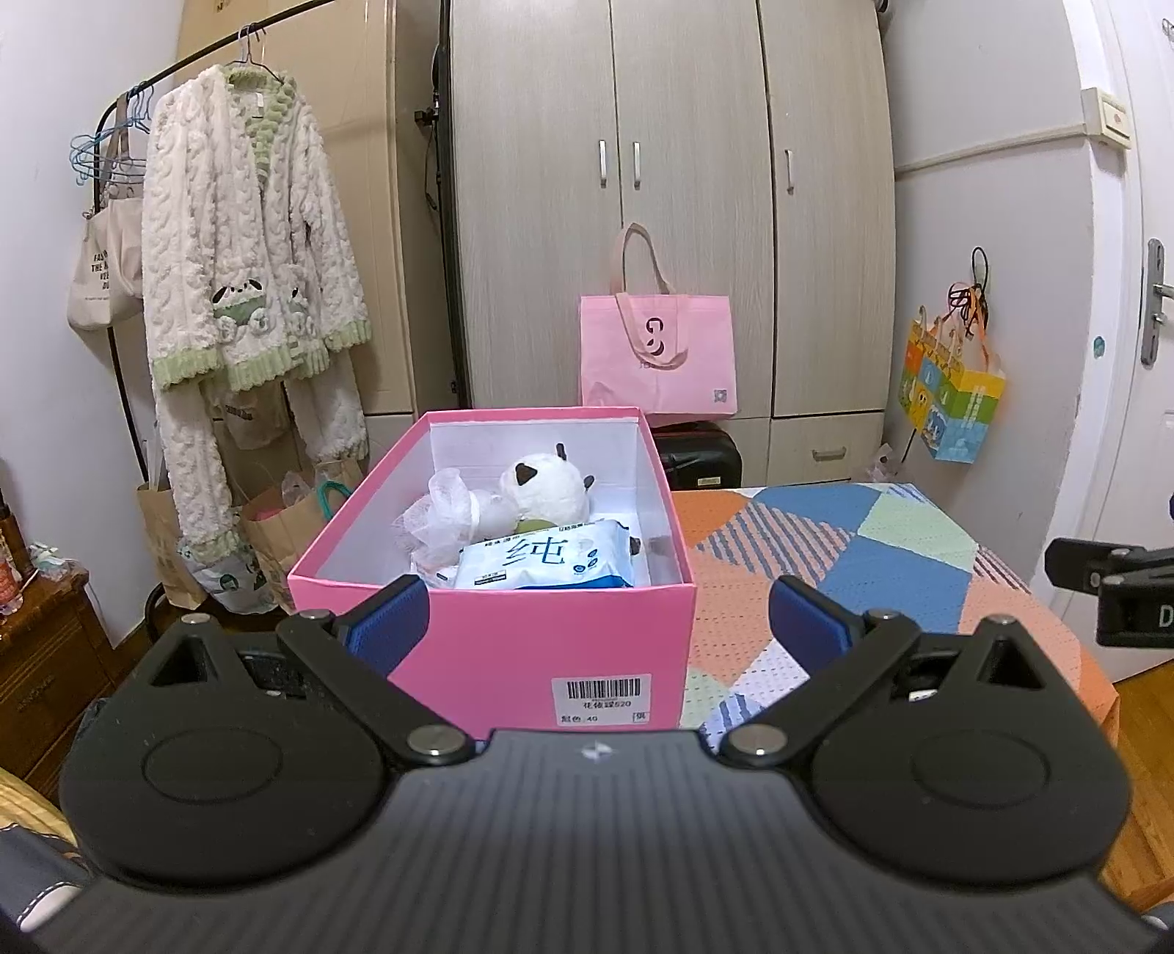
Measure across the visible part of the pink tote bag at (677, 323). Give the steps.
True size ≈ 30.9 cm
Edge pixels: (580, 324), (731, 323)
Size in pixels = sqrt((731 - 580)^2 + (324 - 323)^2) = 151 px
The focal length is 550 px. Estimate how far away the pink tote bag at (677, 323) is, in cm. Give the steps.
Distance from the camera = focal length * true size / size in pixels = 550 * 30.9 / 151 = 112.5 cm
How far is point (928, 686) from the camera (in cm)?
7.7
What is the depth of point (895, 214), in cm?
111.5
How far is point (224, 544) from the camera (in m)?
0.84
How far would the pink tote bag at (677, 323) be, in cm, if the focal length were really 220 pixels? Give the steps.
Distance from the camera = focal length * true size / size in pixels = 220 * 30.9 / 151 = 45.0 cm
